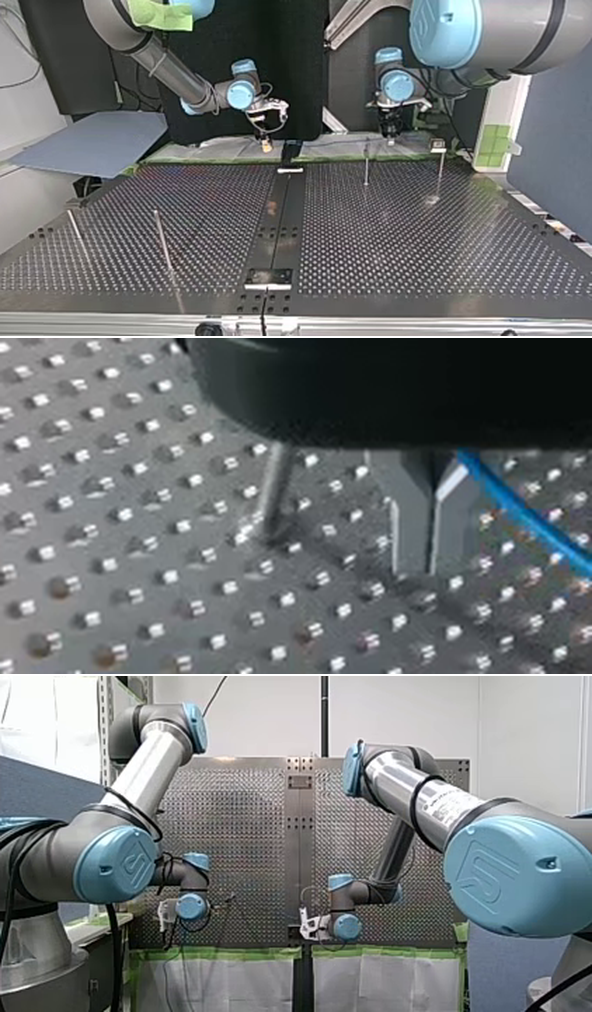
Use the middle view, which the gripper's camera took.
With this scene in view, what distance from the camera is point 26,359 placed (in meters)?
0.328

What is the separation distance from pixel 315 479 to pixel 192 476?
0.149 feet

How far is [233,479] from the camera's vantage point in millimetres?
314

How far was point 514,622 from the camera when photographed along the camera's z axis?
0.992ft

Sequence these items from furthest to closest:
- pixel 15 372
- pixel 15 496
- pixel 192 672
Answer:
pixel 15 372 → pixel 15 496 → pixel 192 672

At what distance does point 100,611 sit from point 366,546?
0.313 ft

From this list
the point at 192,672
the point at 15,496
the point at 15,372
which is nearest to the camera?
the point at 192,672

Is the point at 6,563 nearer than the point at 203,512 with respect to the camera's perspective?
Yes

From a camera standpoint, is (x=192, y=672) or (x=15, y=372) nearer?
(x=192, y=672)

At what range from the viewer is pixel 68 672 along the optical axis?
267 mm

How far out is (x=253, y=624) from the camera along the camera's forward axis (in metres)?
0.284

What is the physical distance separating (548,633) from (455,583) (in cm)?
3.8

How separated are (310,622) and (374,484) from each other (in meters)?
0.064

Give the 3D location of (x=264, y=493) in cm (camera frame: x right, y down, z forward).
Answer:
(-1.0, -0.4, 28.8)

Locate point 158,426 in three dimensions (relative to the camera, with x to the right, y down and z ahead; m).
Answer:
(-0.051, -0.030, 0.322)

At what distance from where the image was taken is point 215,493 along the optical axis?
310mm

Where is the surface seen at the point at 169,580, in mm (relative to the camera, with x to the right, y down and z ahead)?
(-42, 25, 289)

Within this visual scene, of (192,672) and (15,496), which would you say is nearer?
(192,672)

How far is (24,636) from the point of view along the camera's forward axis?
271 millimetres

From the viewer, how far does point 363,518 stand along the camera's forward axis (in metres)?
0.315

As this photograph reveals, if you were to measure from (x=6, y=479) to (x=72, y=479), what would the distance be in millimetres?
21

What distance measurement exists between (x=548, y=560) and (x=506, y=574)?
21mm

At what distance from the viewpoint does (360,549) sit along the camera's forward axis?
0.308 meters
